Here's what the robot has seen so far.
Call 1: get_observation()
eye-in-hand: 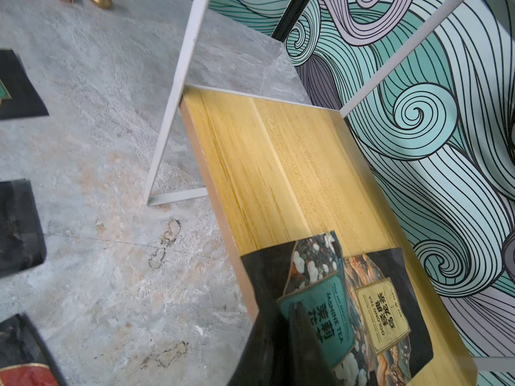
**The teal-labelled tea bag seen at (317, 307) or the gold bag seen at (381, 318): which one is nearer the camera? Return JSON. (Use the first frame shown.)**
{"result": "teal-labelled tea bag"}

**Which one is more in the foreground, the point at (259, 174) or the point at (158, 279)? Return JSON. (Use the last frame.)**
{"result": "point at (259, 174)"}

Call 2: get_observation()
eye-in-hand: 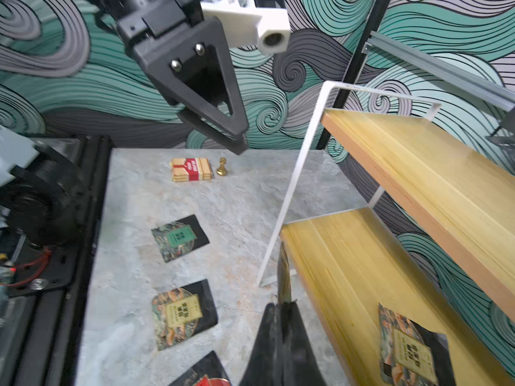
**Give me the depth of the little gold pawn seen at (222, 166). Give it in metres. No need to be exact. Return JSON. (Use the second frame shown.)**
{"result_m": 0.60}

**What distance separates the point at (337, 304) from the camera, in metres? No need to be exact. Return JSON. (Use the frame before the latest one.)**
{"result_m": 0.12}

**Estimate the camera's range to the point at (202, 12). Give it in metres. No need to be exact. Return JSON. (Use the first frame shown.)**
{"result_m": 0.11}

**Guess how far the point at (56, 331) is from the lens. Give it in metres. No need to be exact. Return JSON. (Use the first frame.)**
{"result_m": 0.19}

